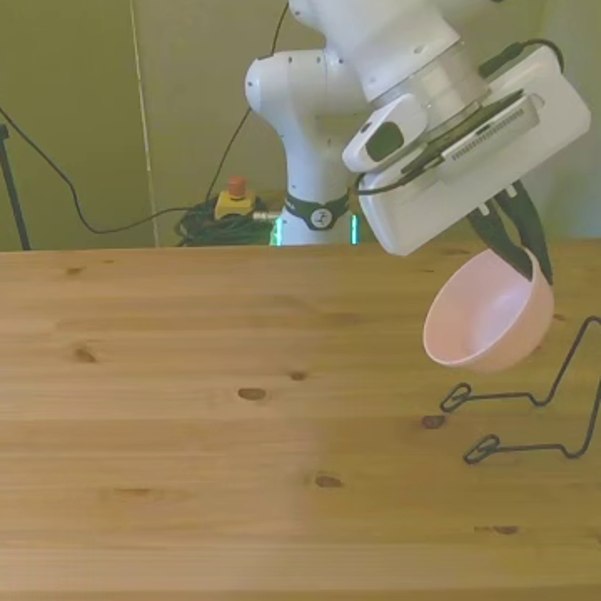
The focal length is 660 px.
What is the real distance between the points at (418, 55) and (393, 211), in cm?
12.4
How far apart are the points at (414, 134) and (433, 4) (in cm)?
10.1
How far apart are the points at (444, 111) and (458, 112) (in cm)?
1.0
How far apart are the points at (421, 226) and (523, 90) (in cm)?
13.4
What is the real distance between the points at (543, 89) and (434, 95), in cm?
9.9
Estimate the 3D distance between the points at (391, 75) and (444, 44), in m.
0.046
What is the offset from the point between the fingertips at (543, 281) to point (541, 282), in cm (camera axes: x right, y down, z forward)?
-0.7, 0.2, -1.1
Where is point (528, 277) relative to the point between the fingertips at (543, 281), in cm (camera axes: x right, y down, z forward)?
-1.5, -0.3, -0.3
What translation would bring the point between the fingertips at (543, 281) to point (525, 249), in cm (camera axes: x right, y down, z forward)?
-2.4, -2.7, -1.7
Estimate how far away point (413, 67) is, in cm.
51.5
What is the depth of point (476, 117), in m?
0.536
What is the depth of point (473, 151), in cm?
55.3
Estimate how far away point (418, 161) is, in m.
0.548
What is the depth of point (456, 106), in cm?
51.9
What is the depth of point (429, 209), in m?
0.560
